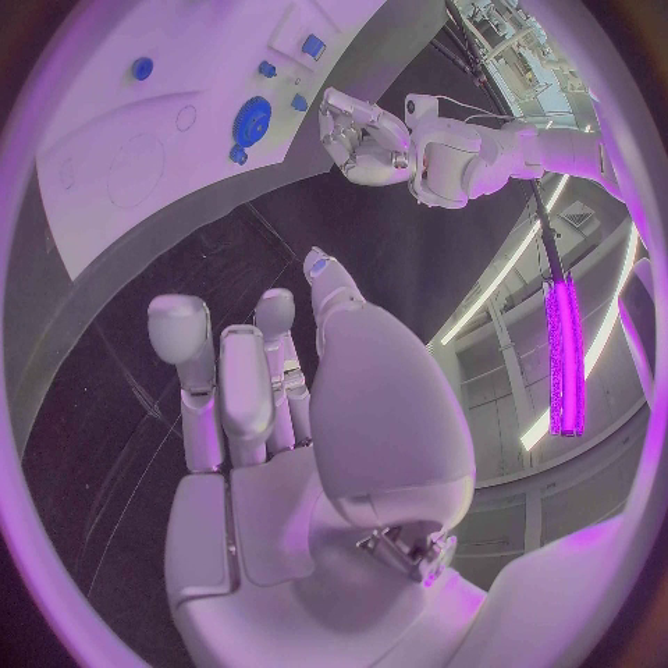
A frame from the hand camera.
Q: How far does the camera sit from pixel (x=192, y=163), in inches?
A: 6.0 in
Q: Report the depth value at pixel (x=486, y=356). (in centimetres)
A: 219.9 cm
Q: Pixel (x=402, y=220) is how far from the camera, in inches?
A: 35.2 in
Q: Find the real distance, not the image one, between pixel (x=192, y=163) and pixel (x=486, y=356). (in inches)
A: 129.0 in
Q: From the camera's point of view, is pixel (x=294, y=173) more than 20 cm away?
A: Yep
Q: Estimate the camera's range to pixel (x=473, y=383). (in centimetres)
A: 227.1 cm
